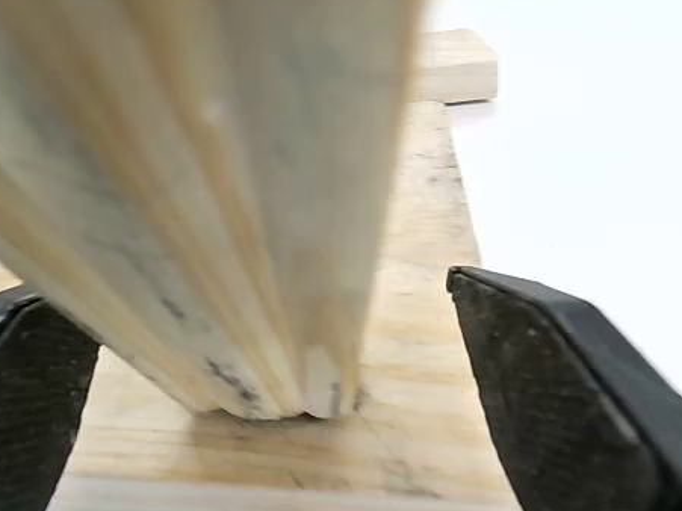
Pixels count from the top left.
The actual distance between the spot at pixel x=186, y=357 and the spot at pixel x=492, y=416 is close to 5.4 cm.
Looking at the spot at pixel x=186, y=357 and the spot at pixel x=294, y=473, the camera sits closer to the spot at pixel x=186, y=357.
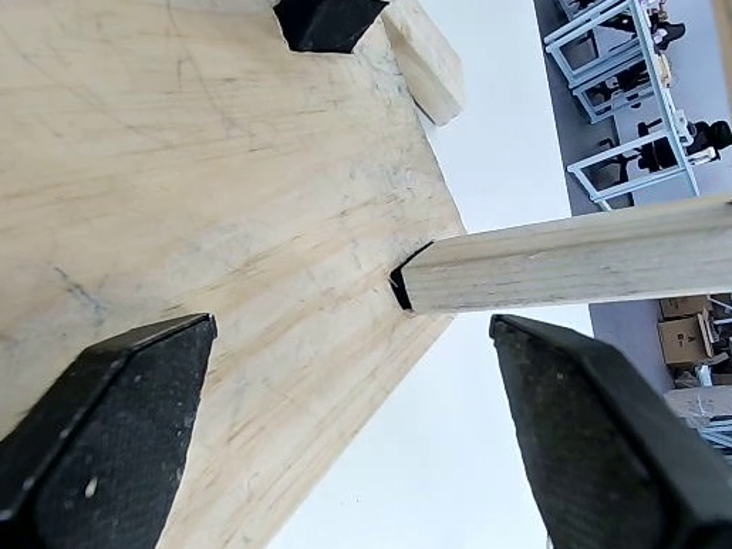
The actual distance between the spot at pixel x=485, y=283 and the spot at pixel x=140, y=215 is close to 11.5 cm.
Looking at the spot at pixel x=66, y=124 and the spot at pixel x=326, y=195, the camera sits closer to the spot at pixel x=66, y=124.
